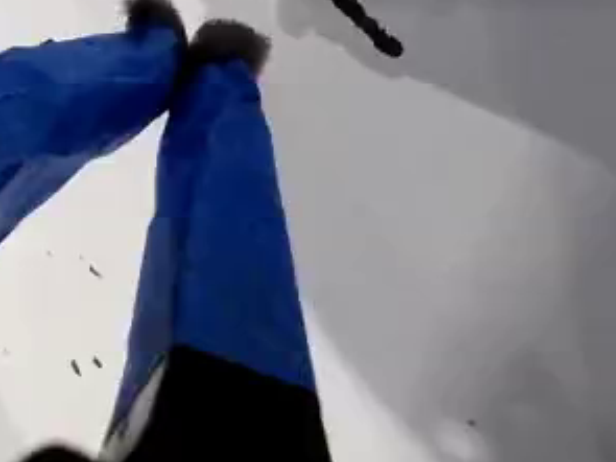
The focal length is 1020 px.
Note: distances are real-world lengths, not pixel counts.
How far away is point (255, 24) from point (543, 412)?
8.1cm

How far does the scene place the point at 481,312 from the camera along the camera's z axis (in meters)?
0.172

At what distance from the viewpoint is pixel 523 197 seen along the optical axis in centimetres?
16.1

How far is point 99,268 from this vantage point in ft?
0.792

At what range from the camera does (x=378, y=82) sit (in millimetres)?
170

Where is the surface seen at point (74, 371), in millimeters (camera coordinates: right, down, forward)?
(-60, 36, 263)

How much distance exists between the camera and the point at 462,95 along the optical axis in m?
0.161

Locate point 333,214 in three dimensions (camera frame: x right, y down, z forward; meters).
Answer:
(0.004, -0.003, 0.186)

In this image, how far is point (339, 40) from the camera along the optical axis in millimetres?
172

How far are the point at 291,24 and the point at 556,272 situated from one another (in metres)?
0.060

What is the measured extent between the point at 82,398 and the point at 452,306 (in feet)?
0.403

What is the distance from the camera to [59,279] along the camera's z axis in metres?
0.254

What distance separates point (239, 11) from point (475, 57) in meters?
0.048

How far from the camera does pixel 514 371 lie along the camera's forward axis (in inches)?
6.79

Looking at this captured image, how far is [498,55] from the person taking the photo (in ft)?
0.508

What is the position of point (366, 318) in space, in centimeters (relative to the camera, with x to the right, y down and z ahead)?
(1.0, 1.6, 18.9)
